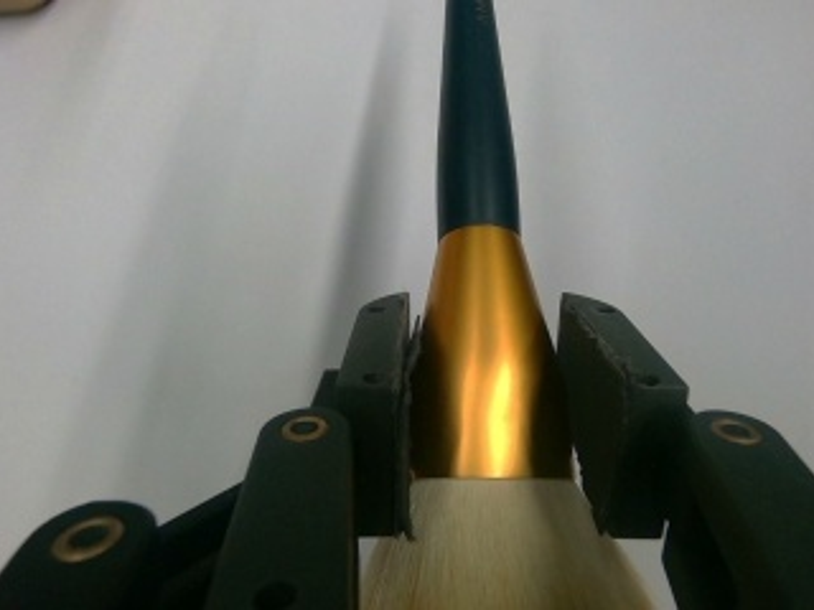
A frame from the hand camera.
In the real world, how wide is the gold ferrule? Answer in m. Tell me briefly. My estimate is 0.020 metres.
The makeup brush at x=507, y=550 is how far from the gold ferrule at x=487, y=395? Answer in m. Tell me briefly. I get 0.020 metres.
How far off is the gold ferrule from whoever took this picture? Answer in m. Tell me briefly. 0.077 metres from the camera.
